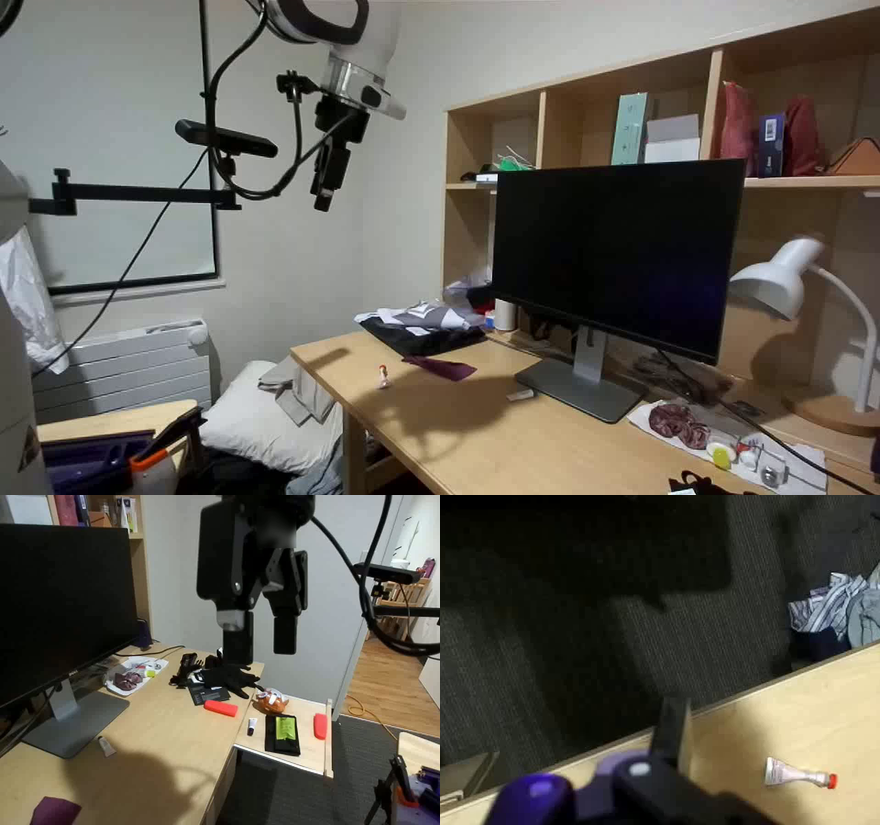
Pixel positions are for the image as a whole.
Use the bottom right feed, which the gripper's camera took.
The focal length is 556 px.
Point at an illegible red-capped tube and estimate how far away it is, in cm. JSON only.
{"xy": [792, 774], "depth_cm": 59.9}
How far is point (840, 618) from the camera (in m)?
1.413
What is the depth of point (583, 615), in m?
1.335
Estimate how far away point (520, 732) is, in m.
1.320
